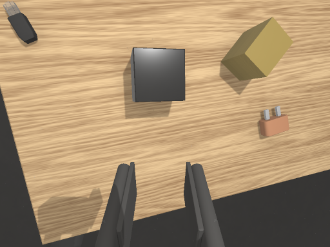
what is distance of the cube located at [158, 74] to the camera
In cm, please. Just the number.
21.4
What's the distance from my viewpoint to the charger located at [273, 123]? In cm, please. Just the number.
30.4
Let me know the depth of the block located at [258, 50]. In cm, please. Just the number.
23.8
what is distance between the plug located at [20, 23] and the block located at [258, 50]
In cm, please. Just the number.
28.3
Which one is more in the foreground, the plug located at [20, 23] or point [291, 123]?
plug located at [20, 23]
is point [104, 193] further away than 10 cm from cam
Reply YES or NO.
YES
